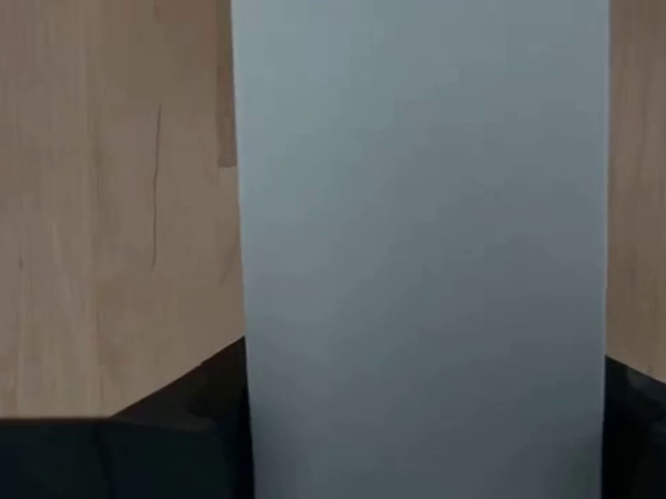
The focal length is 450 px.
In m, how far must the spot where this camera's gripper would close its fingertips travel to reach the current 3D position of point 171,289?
0.07

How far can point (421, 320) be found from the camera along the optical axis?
0.07 m

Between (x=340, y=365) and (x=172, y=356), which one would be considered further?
(x=172, y=356)

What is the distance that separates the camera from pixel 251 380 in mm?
70

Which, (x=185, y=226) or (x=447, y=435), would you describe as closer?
(x=447, y=435)

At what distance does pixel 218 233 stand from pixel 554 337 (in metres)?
0.10

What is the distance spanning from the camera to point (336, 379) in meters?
0.07

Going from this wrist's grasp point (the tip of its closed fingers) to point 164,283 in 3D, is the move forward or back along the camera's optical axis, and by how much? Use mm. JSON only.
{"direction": "forward", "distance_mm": 36}

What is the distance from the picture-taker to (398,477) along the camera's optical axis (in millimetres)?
70

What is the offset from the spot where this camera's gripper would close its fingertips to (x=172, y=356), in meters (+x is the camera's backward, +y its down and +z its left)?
(-0.036, 0.015, 0.066)

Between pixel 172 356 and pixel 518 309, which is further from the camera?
pixel 172 356

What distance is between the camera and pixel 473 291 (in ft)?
0.22

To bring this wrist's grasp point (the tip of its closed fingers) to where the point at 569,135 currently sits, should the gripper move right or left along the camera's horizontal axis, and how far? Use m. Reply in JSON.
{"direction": "right", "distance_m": 0.019}

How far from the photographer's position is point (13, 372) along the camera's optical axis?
6.15 inches

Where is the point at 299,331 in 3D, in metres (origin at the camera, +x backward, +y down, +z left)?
(-0.070, 0.013, 0.005)

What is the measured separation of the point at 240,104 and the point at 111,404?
123mm

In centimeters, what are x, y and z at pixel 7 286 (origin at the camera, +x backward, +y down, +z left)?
(-15.7, 1.3, 11.0)

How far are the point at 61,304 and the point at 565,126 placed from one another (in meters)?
0.16

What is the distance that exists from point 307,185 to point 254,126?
0.01 m

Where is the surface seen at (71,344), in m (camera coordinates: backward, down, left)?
(-0.152, 0.032, 0.086)

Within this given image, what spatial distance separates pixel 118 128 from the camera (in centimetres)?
14.6

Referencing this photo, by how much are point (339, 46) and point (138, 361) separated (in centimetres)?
12.2

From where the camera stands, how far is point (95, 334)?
0.15 m

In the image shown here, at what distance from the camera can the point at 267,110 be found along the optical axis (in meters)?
0.07

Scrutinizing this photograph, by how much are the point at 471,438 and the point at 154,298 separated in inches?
4.33
